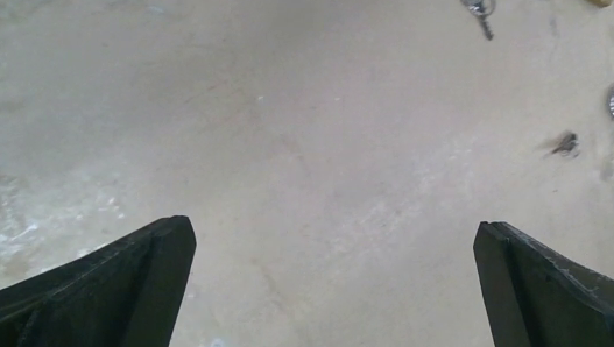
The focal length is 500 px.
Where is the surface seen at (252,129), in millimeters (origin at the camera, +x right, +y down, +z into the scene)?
(-34, -28, 321)

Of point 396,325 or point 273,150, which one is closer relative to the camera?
point 273,150

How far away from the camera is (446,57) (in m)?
0.347

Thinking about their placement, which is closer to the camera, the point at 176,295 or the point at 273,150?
the point at 176,295

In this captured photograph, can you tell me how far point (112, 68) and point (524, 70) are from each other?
28.4 centimetres

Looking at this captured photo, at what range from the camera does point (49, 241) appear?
0.302 meters

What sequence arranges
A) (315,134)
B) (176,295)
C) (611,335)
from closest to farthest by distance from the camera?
(611,335)
(176,295)
(315,134)

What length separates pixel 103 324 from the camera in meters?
0.102

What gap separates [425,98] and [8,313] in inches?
11.94

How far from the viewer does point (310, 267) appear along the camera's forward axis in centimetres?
34.1

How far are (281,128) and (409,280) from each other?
143mm

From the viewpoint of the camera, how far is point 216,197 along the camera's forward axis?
32.1 centimetres

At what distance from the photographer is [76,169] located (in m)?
0.301

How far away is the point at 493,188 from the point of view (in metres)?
0.368

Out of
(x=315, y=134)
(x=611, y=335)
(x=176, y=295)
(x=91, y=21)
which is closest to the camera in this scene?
(x=611, y=335)

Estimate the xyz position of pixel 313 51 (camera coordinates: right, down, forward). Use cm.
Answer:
(0.5, -7.9, 32.4)

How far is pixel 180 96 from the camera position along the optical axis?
0.308 metres

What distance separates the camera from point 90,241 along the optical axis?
30.7 centimetres

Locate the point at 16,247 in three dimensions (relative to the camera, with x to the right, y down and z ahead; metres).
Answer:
(-0.161, 0.041, 0.299)

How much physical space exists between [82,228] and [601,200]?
383 mm

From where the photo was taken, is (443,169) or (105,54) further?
(443,169)

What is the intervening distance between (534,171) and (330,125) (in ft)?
0.554

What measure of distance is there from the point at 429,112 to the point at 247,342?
0.197 m
